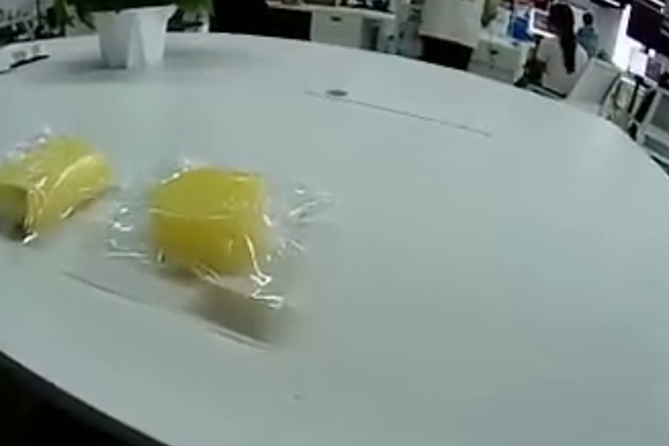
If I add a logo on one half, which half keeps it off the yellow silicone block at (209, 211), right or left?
Right.
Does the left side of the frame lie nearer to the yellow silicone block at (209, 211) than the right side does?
Yes.
